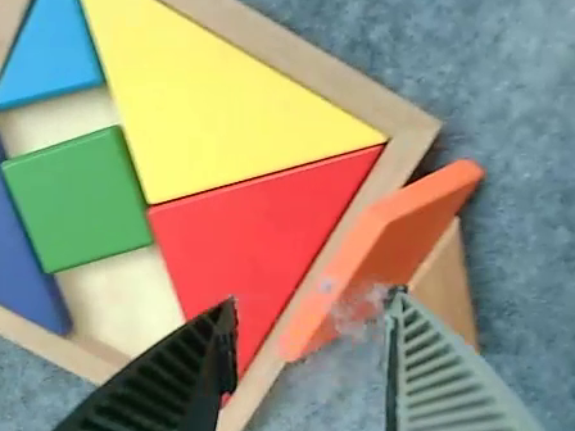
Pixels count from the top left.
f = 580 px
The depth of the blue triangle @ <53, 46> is 153mm.
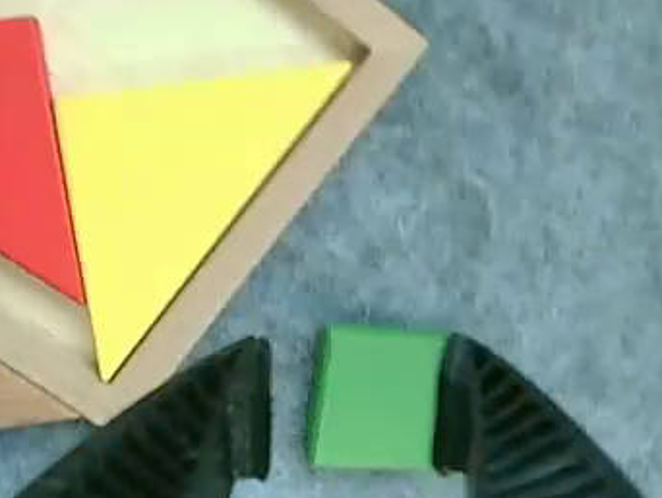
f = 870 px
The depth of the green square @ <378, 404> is 216mm.
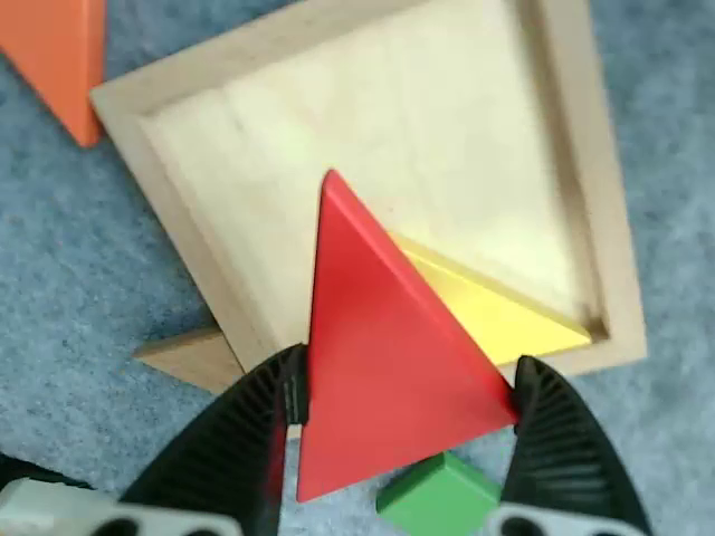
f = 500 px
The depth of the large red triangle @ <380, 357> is 107mm.
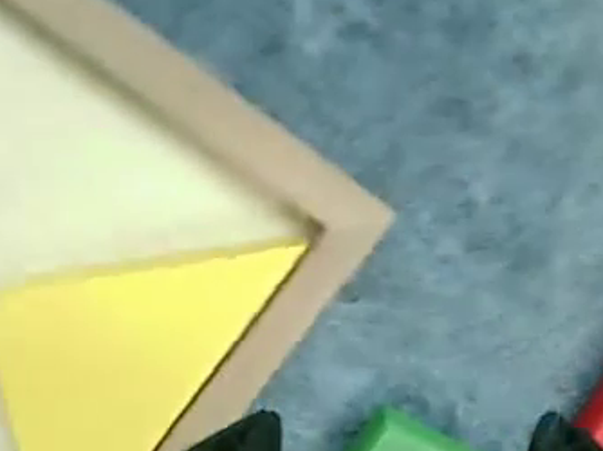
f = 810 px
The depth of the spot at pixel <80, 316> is 169mm.
